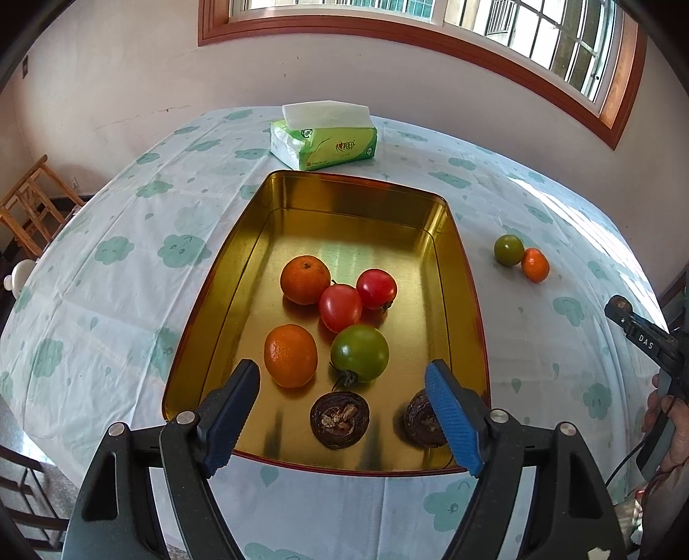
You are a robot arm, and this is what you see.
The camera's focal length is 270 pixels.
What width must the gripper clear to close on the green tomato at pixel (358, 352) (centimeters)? Around 3.7 centimeters across.
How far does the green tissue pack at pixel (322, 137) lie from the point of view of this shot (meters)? 0.300 meters.
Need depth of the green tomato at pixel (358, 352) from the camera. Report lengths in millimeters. Looks like 154 millimeters.
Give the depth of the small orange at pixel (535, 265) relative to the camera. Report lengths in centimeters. About 23.7 centimeters.
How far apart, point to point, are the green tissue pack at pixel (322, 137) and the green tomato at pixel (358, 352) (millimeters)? About 278 millimeters.
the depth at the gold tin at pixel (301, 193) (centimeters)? I'd estimate 25.3 centimeters.
